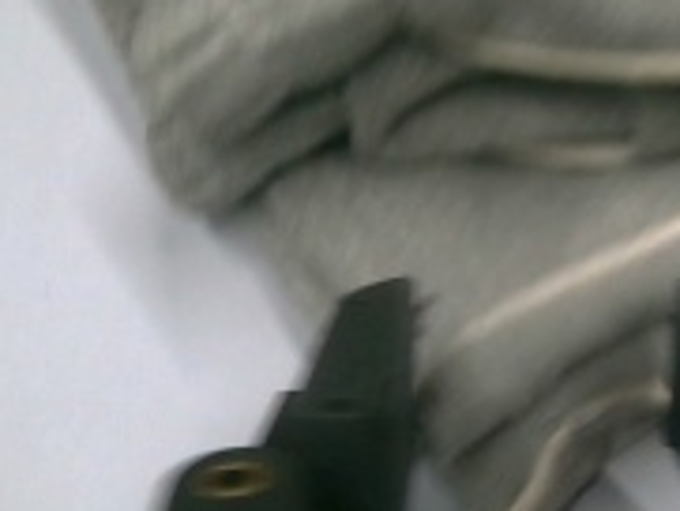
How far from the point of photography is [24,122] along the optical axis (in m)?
0.20

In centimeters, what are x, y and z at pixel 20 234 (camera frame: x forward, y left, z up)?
(17.7, 6.2, 0.4)

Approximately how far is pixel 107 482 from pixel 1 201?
0.08 metres

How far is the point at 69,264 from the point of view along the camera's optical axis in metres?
0.17

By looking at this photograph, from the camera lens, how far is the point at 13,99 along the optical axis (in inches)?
8.17

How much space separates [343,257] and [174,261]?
3.9 cm

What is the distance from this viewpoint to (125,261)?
6.53 inches

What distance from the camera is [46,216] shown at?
7.04 inches

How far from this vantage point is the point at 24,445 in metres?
0.14

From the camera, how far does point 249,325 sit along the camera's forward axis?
142mm

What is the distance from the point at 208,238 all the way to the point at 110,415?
0.04m

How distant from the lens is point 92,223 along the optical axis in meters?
0.17

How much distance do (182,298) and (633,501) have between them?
8.9 cm

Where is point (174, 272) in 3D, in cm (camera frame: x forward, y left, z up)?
(15.9, 3.0, -0.3)

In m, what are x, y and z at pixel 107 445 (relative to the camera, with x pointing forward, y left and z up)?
(0.139, 0.037, -0.031)

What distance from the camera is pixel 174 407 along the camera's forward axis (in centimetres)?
14.1
